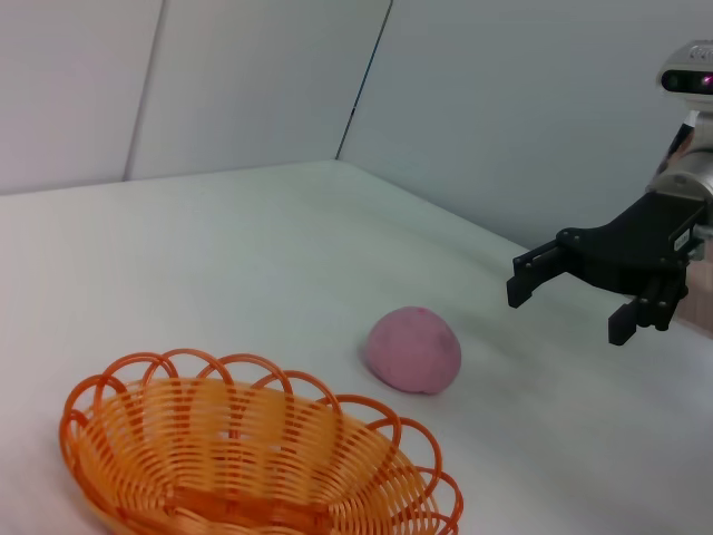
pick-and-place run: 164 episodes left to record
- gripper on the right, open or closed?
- open
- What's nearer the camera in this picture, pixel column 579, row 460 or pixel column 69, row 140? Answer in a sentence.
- Pixel column 579, row 460 is nearer the lens.
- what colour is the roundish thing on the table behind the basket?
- It's pink.
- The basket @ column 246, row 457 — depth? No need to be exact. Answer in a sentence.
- It's roughly 33 cm from the lens.
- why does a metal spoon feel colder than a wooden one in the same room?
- Metal conducts heat away from your hand faster than wood does.
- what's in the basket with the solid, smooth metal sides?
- basket sides are woven, not solid metal
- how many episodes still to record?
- 164 episodes
